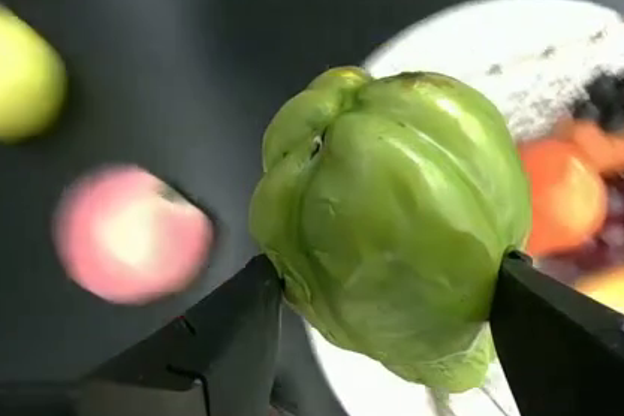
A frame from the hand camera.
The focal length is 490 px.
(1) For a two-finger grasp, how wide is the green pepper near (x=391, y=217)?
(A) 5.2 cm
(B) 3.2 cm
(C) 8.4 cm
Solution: A
